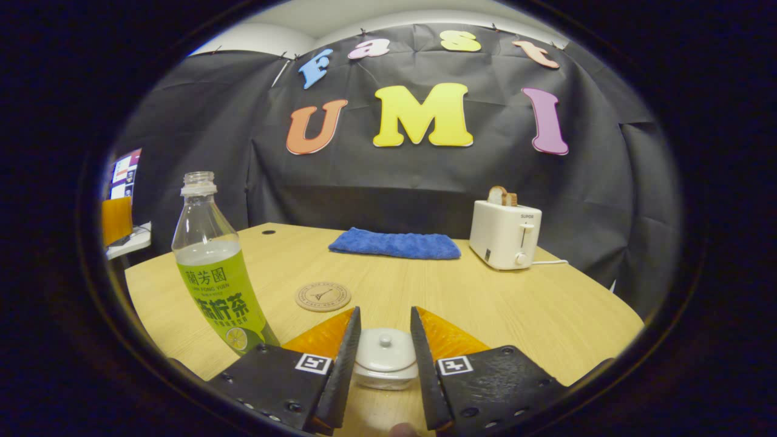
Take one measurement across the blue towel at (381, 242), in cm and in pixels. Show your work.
Real size ≈ 34.4 cm
Edges: (336, 239), (459, 249)
Apparent size = √((459 - 336)² + (249 - 239)²) = 123 px
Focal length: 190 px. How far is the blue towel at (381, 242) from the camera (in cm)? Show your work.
Distance from the camera = focal length · real size / apparent size = 190 · 34.4 / 123 = 53.1 cm
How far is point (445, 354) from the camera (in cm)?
7.4
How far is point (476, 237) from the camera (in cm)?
50.8
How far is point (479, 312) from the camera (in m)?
0.239
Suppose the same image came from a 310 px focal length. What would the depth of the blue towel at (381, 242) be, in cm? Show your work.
Distance from the camera = focal length · real size / apparent size = 310 · 34.4 / 123 = 86.7 cm
